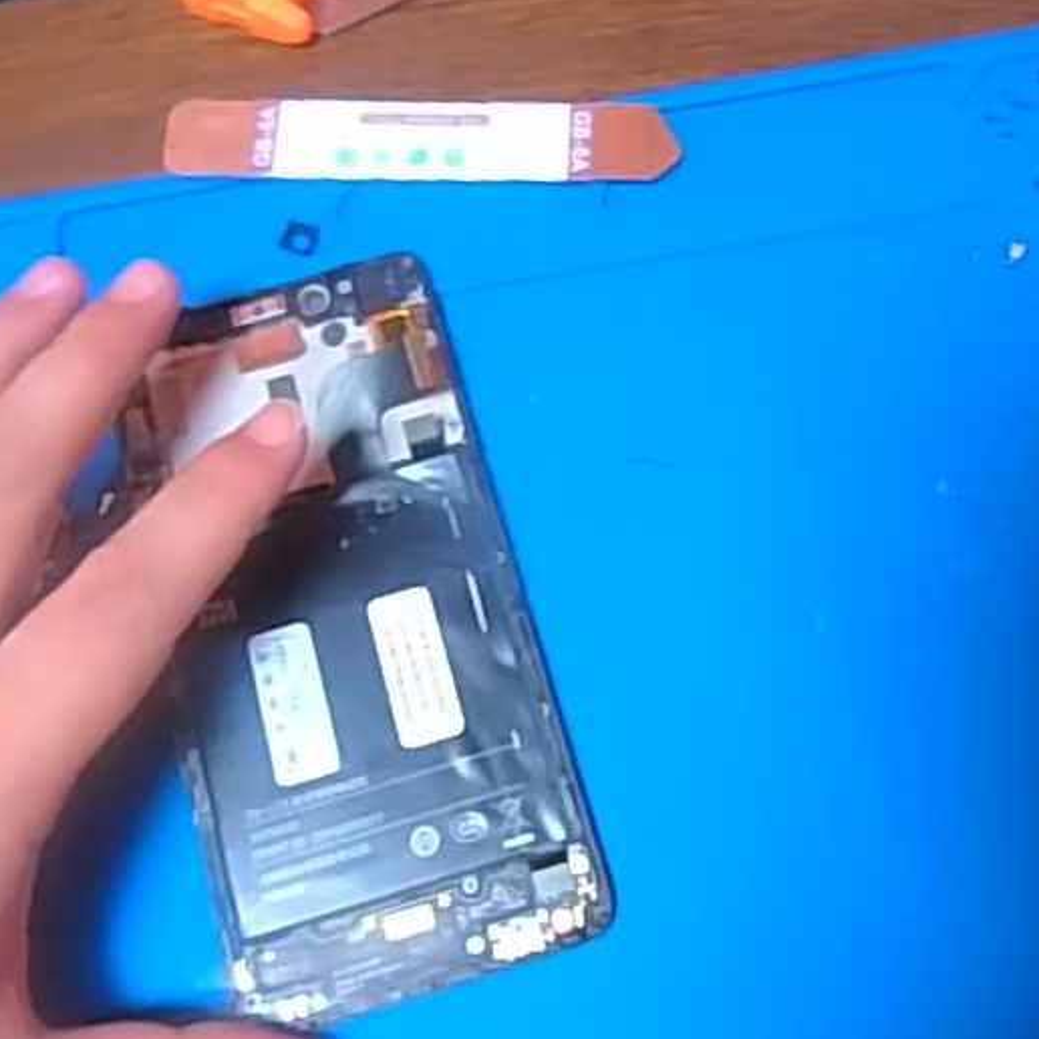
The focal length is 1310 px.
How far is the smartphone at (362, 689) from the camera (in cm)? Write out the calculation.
Opposite edges: (231, 298), (435, 990)
Actual size across the line of sight ≈ 14.6 cm
Size in the image = √((435 − 231)² + (990 − 298)²) = 721 px
Depth = focal length × actual size ÷ size in the image = 1310 × 14.6 ÷ 721 = 26.5 cm
